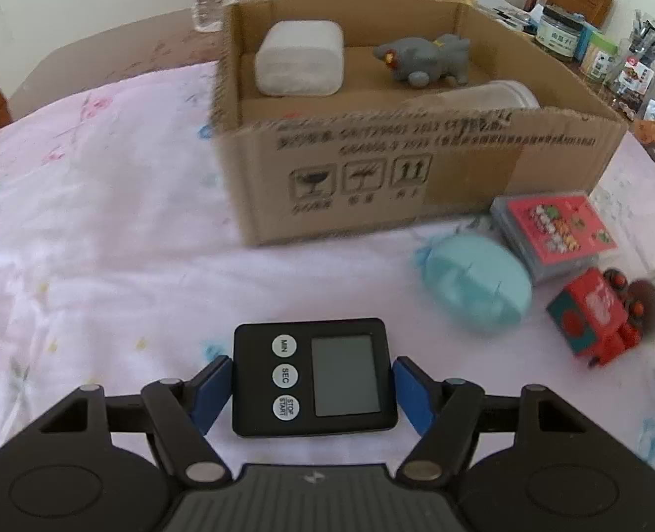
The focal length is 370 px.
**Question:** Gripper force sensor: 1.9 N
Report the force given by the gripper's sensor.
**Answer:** 1.9 N

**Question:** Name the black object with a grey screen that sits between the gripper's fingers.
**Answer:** A digital timer

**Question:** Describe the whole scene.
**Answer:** A black gripper with blue pads reaches over a table covered with a pale patterned cloth, with a small black device between its fingers. Behind it are a teal oval object, a clear case with a red label, a red and green toy and an open cardboard box holding a grey animal figure and white containers. Jars and other clutter are visible in the top right.

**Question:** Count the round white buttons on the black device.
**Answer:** There are three round white buttons.

**Question:** Measure the red toy train near (590,315) to the teal oval case near (476,285), straight line. Report lengths in cm.
**Answer:** 6.6 cm

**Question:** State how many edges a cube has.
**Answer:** A cube has twelve edges.

